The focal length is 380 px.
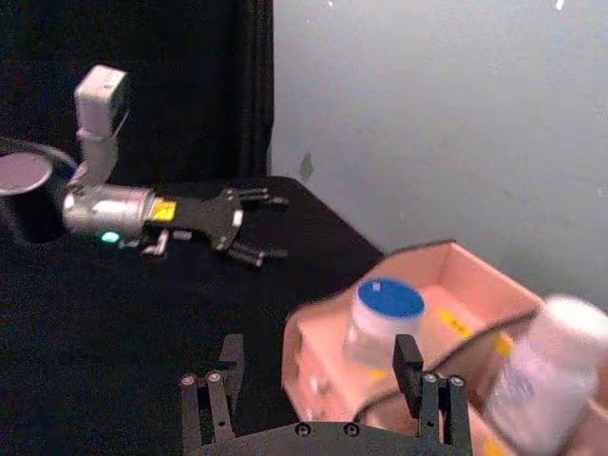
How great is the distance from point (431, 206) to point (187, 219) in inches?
13.03

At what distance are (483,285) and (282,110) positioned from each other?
2.364 ft

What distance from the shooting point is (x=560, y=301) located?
0.212 m

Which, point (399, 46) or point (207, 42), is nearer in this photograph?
point (399, 46)

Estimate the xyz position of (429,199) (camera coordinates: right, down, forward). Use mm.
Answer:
(180, -41, 526)

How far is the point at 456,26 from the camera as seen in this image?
44.3 cm

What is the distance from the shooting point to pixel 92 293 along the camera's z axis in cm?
48.5

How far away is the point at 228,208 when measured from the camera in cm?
40.8

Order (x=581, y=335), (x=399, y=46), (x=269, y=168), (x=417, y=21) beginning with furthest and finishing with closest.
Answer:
1. (x=269, y=168)
2. (x=399, y=46)
3. (x=417, y=21)
4. (x=581, y=335)

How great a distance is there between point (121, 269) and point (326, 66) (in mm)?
519

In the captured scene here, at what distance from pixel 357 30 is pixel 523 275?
0.459m

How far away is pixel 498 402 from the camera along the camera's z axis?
0.775 feet

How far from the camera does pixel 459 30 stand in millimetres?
440

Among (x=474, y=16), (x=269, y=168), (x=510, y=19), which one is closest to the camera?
(x=510, y=19)

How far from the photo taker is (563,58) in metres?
0.343

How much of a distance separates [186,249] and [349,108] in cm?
37.5

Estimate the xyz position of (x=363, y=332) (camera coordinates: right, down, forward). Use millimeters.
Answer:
(46, 79, 282)

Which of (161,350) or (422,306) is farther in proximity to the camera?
(161,350)

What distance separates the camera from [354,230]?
0.699 m

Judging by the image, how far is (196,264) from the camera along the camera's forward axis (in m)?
0.557

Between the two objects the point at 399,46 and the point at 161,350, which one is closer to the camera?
the point at 161,350

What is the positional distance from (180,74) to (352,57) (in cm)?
43.9

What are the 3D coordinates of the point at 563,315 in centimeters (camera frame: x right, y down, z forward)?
(14.2, 4.8, 20.1)
